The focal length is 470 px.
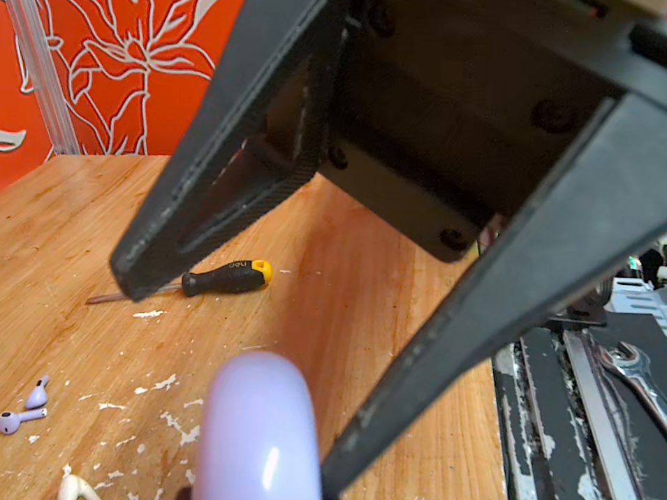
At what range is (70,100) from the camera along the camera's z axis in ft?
2.710

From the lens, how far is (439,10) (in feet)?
0.331

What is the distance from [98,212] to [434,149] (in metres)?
0.587

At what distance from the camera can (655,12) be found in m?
0.104

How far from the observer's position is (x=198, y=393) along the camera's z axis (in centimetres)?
34.8

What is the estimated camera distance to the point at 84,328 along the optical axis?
40.9cm

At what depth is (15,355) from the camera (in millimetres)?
379

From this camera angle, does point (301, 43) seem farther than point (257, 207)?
No

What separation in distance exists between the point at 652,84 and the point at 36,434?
1.258 feet

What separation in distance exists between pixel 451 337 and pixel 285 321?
340 millimetres

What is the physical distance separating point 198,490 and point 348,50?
10.5 cm

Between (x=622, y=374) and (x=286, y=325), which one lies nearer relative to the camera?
(x=622, y=374)

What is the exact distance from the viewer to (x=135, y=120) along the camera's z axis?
82.8 centimetres

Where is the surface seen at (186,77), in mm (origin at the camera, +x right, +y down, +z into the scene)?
(-256, -280, 773)

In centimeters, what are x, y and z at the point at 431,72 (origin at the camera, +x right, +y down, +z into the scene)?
(2.1, -3.7, 11.0)

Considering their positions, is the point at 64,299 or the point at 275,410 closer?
the point at 275,410

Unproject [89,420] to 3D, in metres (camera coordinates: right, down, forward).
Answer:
(-0.182, 0.119, 0.326)

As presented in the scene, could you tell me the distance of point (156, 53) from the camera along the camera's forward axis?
758mm

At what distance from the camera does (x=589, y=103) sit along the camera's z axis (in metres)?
0.096

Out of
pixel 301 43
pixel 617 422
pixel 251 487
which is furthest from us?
pixel 617 422

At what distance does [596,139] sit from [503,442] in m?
0.280

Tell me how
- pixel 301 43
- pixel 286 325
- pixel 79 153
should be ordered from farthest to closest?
pixel 79 153
pixel 286 325
pixel 301 43

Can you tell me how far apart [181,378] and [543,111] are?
0.325 metres
